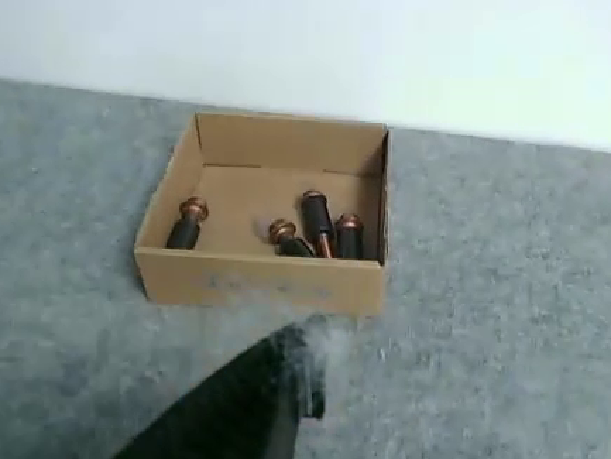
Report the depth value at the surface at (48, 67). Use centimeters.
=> 60.8 cm
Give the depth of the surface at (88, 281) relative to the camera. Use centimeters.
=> 43.3 cm
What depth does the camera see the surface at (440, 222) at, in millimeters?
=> 462 mm
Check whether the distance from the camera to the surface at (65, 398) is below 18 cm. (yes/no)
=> no
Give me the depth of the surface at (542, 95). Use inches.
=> 20.9 in
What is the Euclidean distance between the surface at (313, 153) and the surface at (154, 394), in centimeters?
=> 21.7 cm
